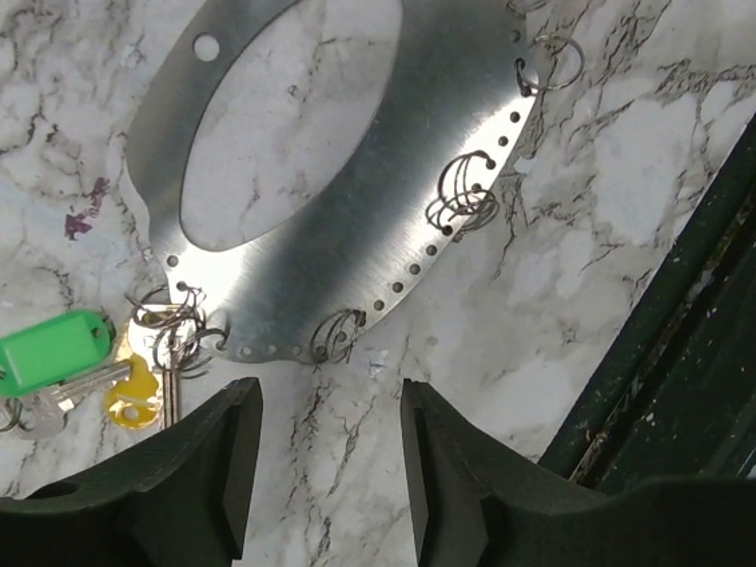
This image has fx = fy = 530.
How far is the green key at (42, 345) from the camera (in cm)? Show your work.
True size ≈ 2.1 cm
Edge pixels: (35, 326), (57, 381)
Apparent size = √((57 − 35)² + (381 − 326)²) = 59 px
Distance = focal length × true size ÷ apparent size = 530 × 2.1 ÷ 59 = 18.9 cm
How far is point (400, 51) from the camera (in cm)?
18.6
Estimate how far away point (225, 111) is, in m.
0.18
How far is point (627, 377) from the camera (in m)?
0.23
